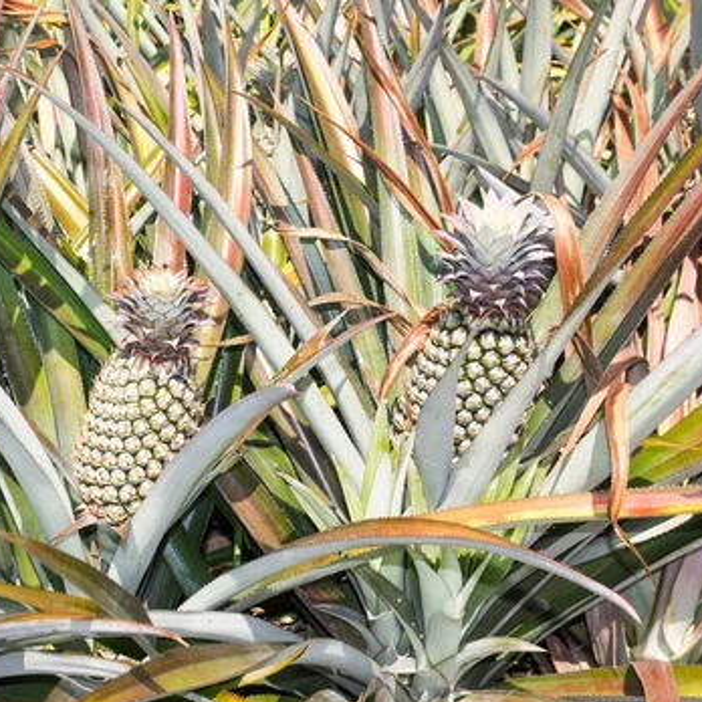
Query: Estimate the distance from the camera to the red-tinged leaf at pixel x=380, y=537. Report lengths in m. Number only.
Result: 1.46
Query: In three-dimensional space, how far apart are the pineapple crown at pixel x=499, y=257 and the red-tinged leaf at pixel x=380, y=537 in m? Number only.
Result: 0.30
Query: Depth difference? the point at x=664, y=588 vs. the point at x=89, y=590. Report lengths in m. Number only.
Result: 0.24
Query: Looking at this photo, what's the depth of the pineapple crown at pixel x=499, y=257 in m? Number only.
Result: 1.58
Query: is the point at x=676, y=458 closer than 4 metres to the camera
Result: yes
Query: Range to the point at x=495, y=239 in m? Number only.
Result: 1.57
